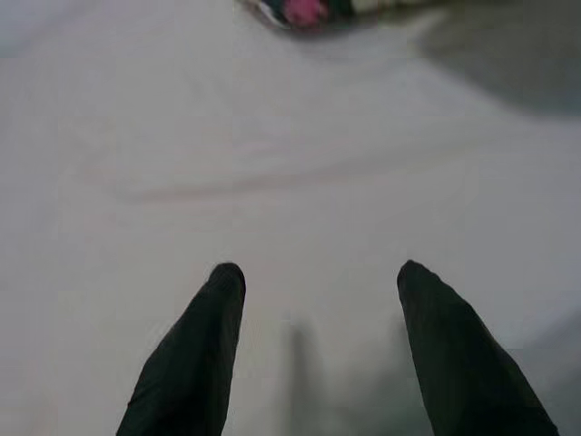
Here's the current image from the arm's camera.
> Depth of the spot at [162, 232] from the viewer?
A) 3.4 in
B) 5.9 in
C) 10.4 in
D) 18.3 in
C)
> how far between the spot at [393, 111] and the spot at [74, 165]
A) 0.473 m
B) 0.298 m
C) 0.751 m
B)
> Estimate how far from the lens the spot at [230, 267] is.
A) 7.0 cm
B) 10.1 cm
B)
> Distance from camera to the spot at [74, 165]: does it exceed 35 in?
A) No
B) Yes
A)
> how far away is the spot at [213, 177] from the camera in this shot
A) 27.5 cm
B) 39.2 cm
A)
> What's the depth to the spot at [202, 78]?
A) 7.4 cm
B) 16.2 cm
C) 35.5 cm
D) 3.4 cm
C)
